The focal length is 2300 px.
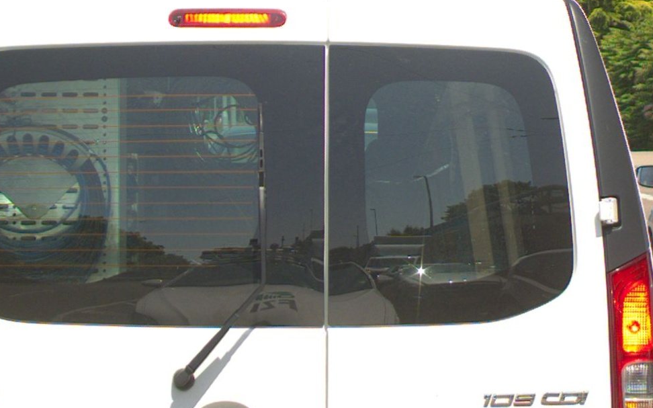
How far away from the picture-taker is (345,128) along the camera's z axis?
4.53 metres

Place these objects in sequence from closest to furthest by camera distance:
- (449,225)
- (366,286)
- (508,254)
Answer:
(366,286) < (508,254) < (449,225)

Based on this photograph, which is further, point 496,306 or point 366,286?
point 496,306

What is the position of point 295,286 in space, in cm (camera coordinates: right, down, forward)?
(-6, 16, 439)

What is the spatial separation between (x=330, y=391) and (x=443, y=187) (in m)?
0.93

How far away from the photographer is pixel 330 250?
4.38 metres

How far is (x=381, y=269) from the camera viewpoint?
14.6 feet

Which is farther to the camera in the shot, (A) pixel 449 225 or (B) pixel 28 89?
(A) pixel 449 225

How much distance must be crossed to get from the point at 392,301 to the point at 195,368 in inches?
15.6

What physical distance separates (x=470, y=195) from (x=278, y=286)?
0.79 m

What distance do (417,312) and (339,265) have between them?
175 millimetres

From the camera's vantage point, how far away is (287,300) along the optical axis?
445 centimetres

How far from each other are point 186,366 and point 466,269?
1.89ft

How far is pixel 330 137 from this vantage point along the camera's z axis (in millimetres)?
4347

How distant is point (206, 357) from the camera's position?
14.6ft

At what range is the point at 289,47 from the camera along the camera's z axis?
4.46 metres

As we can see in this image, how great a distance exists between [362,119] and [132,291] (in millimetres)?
638

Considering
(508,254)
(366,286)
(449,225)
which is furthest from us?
(449,225)

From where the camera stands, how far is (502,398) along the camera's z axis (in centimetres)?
449

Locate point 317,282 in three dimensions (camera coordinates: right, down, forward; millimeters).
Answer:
(-17, 149, 4414)

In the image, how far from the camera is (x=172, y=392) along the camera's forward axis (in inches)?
175

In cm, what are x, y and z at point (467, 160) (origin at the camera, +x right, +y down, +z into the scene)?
(30, -9, 495)
